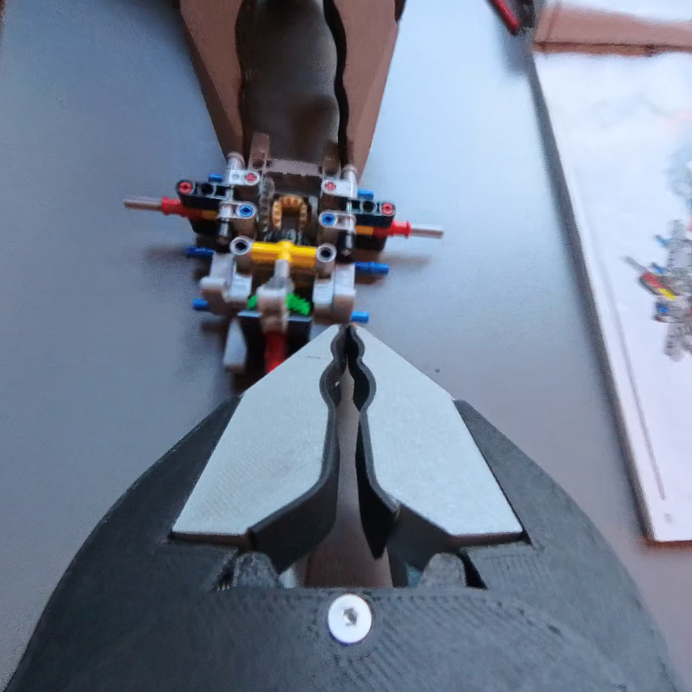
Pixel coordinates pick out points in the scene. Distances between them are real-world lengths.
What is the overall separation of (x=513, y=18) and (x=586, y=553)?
0.284m

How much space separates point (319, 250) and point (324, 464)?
9.1 centimetres

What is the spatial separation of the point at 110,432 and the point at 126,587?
0.350ft

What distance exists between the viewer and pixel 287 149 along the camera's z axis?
192mm

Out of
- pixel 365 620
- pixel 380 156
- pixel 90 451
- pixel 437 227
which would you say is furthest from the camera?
pixel 380 156

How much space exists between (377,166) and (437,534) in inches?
7.06

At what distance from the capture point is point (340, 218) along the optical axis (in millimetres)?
153

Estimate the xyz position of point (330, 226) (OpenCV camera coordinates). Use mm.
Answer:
(-6, -47, 149)

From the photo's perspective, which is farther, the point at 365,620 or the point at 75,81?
the point at 75,81

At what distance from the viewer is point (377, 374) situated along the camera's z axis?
105 millimetres

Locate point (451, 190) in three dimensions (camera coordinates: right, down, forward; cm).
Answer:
(5.3, -7.8, 19.0)

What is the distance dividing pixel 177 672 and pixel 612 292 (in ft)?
0.661

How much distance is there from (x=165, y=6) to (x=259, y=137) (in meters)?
0.127

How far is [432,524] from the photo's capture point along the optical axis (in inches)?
2.53

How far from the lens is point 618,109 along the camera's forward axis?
206 mm

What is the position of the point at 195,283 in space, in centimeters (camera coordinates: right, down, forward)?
(-6.7, -2.8, 16.6)

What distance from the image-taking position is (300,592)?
0.166 ft

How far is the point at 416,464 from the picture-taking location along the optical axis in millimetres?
77

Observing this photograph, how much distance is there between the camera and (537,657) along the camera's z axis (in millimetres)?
44

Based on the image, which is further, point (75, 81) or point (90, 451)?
point (75, 81)

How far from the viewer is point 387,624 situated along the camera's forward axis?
4.7cm

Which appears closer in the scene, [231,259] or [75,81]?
[231,259]

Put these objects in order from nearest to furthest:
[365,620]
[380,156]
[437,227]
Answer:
[365,620] < [437,227] < [380,156]
